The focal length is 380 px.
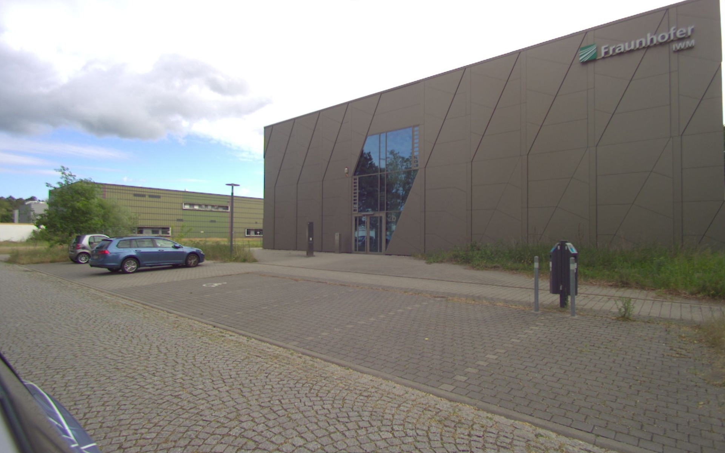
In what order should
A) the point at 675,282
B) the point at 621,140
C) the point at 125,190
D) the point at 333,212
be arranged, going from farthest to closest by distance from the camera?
the point at 125,190 → the point at 333,212 → the point at 621,140 → the point at 675,282

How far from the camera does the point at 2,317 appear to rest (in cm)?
693

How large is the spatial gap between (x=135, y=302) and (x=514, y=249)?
13905mm

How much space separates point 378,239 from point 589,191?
11.5 meters

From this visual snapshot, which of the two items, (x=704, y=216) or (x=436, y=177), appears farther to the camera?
(x=436, y=177)

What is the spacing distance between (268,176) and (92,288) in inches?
776

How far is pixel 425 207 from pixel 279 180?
13.3m

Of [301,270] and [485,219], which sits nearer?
[301,270]

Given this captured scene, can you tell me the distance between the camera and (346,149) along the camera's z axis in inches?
993

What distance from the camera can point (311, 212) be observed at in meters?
27.0

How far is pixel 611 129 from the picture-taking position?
15.7 meters

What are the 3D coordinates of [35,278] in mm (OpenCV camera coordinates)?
(-12315, 1898, 14024)

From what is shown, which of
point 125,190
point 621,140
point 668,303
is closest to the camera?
point 668,303

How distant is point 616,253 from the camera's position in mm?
12643

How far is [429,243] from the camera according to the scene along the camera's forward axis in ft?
68.6

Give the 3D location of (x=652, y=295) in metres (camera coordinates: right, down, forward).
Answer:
(7.11, 1.63, 9.34)

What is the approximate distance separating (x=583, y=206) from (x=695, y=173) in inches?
147

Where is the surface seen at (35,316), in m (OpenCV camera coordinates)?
(-6.20, 1.65, 7.07)

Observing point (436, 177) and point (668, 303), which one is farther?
point (436, 177)

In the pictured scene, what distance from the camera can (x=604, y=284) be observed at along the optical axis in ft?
35.7

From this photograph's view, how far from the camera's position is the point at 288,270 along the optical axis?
52.2 ft

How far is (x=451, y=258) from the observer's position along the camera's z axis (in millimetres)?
17894

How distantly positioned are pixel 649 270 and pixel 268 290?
1121cm
